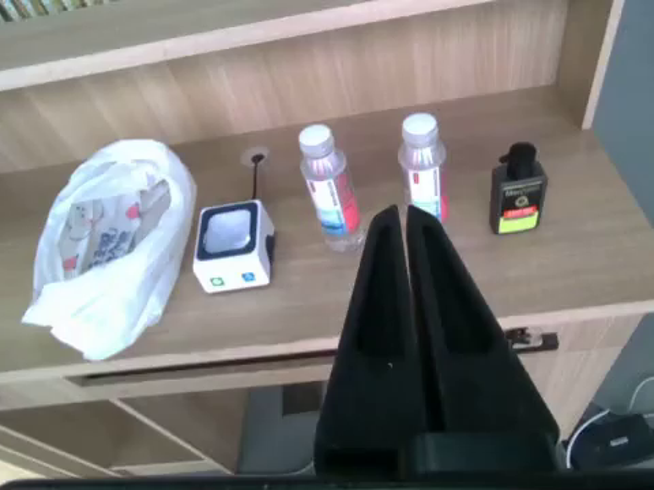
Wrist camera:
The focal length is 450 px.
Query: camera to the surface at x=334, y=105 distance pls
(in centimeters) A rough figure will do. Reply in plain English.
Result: Depth: 80 cm.
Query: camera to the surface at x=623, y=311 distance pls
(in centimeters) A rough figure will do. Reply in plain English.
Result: Depth: 50 cm.
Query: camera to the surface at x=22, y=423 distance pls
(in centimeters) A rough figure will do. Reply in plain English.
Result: Depth: 92 cm.
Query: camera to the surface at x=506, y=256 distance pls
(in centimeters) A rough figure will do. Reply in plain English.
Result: Depth: 57 cm.
